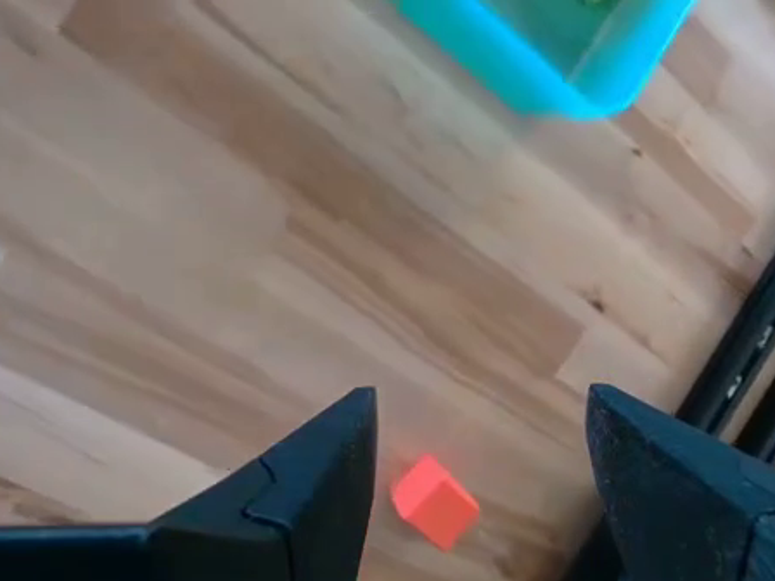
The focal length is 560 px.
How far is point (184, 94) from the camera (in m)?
0.253
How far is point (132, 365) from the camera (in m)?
0.263
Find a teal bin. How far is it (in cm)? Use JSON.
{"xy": [564, 54], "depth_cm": 29.8}
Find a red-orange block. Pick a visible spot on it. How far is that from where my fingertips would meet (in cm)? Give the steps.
Where the fingertips would meet: pixel (489, 407), depth ≈ 10.9 cm
Red-orange block: pixel (436, 507), depth ≈ 28.3 cm
Forward = object depth - fingertip depth = 28.3 - 10.9 = 17.4 cm
Right of the fingertips ≈ -1.0 cm
Down from the fingertips ≈ 8.1 cm
Total distance = √(forward² + right² + down²) = √(17.4² + (-1.0)² + 8.1²) = 19.2 cm
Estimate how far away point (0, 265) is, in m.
0.240
